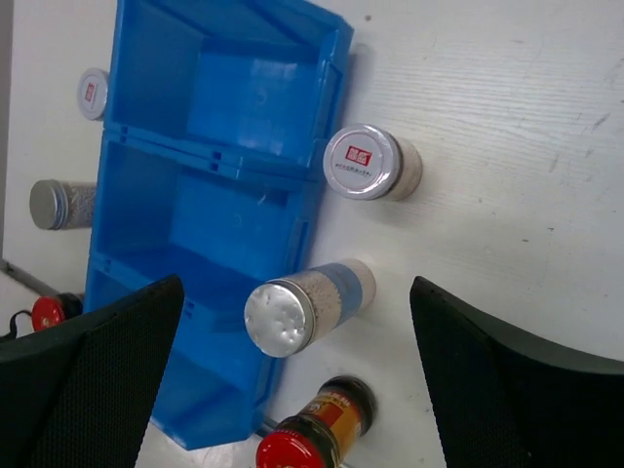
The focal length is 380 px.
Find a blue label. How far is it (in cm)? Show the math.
Location: (341, 275)
Edges: (331, 263), (353, 314)
Span in pixels = √((353 − 331)² + (314 − 263)²) = 56 px
True span ≈ 5.2 cm
Distance = focal length × true span ÷ span in pixels = 380 × 5.2 ÷ 56 = 35.3 cm
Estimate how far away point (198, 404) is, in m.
0.46
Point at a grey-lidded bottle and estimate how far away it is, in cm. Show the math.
Location: (61, 205)
Edges: (60, 229), (64, 181)
Span in pixels = √((64 − 60)² + (229 − 181)²) = 48 px
True span ≈ 5.6 cm
Distance = focal length × true span ÷ span in pixels = 380 × 5.6 ÷ 48 = 44.3 cm
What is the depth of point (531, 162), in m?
0.33
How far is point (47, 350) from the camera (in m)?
0.08
